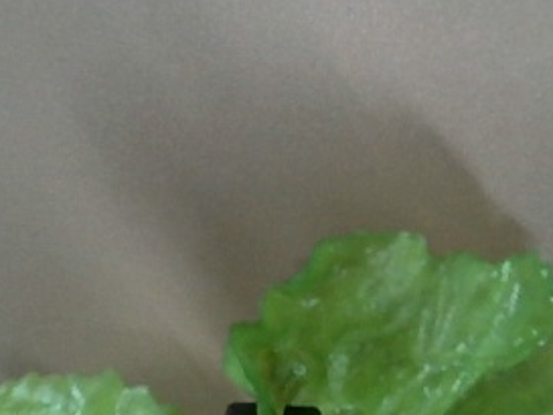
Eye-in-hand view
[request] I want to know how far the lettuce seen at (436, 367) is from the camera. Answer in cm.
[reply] About 16.4 cm.
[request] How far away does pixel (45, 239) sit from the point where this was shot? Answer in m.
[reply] About 0.200 m.
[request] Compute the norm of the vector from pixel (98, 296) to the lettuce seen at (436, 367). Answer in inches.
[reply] About 3.5 in.
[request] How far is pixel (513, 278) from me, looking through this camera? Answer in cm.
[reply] About 16.5 cm.
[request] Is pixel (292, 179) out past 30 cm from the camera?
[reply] Nope.
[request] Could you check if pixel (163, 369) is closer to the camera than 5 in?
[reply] Nope.
